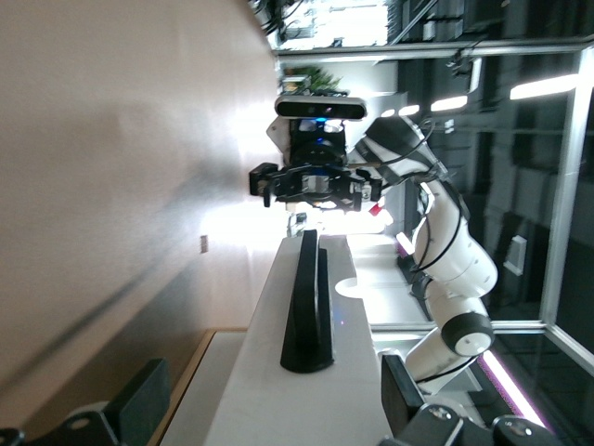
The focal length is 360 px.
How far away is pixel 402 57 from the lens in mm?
1326

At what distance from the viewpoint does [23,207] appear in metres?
0.193

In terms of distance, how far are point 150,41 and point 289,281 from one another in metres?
0.267

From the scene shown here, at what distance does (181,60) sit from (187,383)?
370 millimetres

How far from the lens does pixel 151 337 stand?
0.333 m

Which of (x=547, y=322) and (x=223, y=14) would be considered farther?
(x=547, y=322)

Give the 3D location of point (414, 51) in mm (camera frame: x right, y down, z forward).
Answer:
(419, -641, 1307)

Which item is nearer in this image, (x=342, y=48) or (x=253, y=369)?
(x=253, y=369)

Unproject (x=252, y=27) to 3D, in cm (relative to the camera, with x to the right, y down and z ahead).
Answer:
(-12.3, -52.1, 93.3)

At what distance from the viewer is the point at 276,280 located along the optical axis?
0.320 m

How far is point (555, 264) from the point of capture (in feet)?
4.947

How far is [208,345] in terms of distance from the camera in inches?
17.97

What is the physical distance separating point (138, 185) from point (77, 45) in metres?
0.115

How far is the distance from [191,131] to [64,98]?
0.758 feet

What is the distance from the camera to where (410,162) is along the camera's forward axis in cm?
56.8

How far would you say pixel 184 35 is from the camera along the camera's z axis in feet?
1.425

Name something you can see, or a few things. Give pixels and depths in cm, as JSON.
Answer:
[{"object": "handle", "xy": [306, 296], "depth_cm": 24.1}]

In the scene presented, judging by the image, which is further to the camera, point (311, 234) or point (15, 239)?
point (311, 234)
